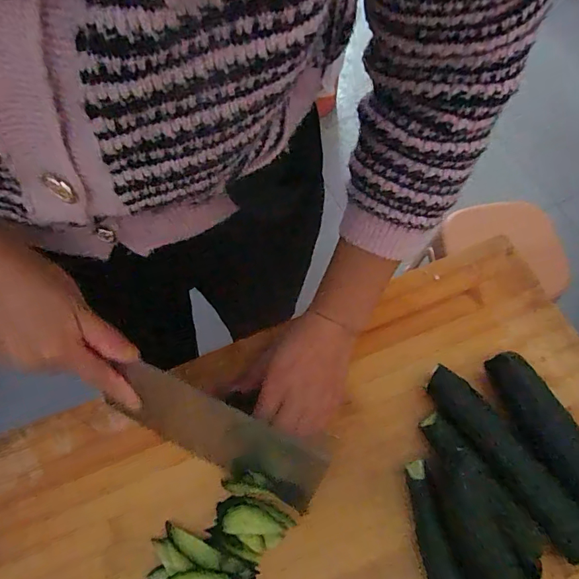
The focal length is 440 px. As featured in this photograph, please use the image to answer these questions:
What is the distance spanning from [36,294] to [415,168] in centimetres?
26.4

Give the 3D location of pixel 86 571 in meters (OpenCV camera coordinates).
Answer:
(-0.160, 0.223, 0.324)

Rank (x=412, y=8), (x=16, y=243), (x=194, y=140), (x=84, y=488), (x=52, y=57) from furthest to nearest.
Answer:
(x=84, y=488) → (x=16, y=243) → (x=412, y=8) → (x=194, y=140) → (x=52, y=57)

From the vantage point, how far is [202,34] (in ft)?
0.55

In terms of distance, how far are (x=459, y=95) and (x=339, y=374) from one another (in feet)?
0.69

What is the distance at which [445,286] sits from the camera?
413 mm

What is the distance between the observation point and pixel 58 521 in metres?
0.34

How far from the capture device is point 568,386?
1.218 feet

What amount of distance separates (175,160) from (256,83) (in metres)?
0.05

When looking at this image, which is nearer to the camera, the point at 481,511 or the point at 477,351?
the point at 481,511

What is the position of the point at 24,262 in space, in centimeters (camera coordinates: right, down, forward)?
(-17.5, -1.6, 29.6)

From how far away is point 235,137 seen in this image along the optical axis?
0.21m

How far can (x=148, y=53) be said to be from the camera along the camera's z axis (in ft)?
0.53

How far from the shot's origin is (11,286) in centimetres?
29.1

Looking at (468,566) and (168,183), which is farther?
(468,566)

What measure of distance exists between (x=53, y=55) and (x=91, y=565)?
34.7 centimetres

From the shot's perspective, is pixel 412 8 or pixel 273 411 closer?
pixel 412 8

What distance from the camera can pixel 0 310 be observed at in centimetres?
28.7

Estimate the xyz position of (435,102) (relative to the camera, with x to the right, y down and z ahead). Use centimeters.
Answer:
(8.8, -11.1, 27.7)

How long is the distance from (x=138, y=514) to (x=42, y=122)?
11.79 inches

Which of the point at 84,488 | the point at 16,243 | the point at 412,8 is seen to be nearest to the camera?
the point at 412,8

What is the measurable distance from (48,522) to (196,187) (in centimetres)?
30.4

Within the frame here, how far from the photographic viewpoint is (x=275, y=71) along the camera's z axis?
0.625 feet
